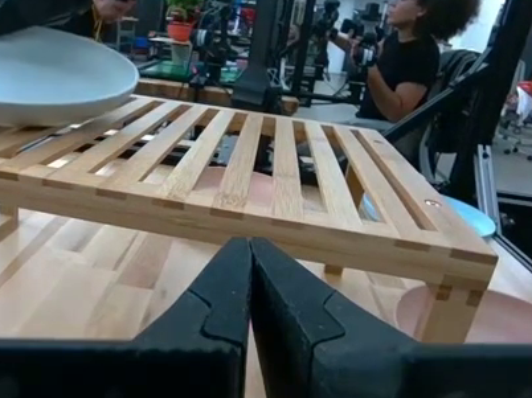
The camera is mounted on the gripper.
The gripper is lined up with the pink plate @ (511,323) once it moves 0.278 m to the right and 0.213 m down.
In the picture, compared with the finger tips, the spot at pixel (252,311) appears lower.
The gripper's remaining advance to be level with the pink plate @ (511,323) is 0.244 m.
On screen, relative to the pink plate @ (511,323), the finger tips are higher.
